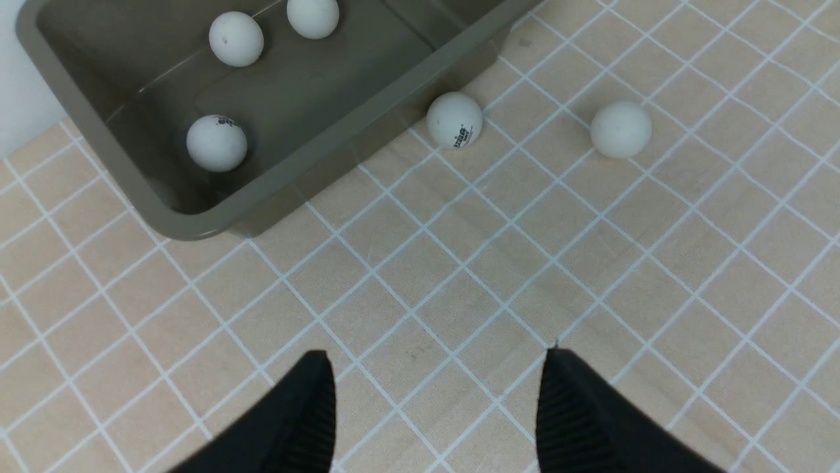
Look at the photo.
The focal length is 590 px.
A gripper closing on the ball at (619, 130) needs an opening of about 4.0 cm.
